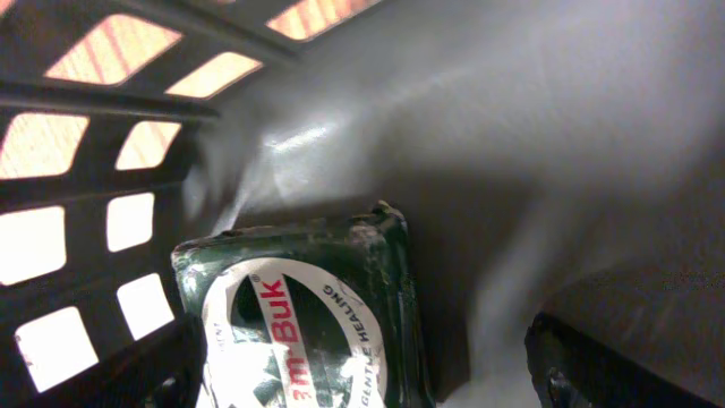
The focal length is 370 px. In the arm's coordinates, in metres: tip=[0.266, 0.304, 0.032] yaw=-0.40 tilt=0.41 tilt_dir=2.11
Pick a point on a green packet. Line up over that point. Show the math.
Green packet: at (298, 289)
Where the gripper would land: (361, 334)
Error right in the picture ≈ -0.017 m
Error up in the picture ≈ 0.011 m
Picture right, in the arm's axes = (cos(yaw), sin(yaw)) = (cos(-0.40), sin(-0.40)) = (0.921, -0.389)
Picture up, in the arm's axes = (-sin(yaw), cos(yaw)) = (0.389, 0.921)
Move = error right × picture right + error up × picture up = -0.017 × (0.921, -0.389) + 0.011 × (0.389, 0.921) = (-0.011, 0.017) m
Goal = tip + move = (0.266, 0.304) + (-0.011, 0.017) = (0.255, 0.321) m
Distance to move = √((-0.011)² + 0.017²) = 0.02025 m
Lined up before moving (within 0.02 m)? 0.02025 ≥ 0.02, so no
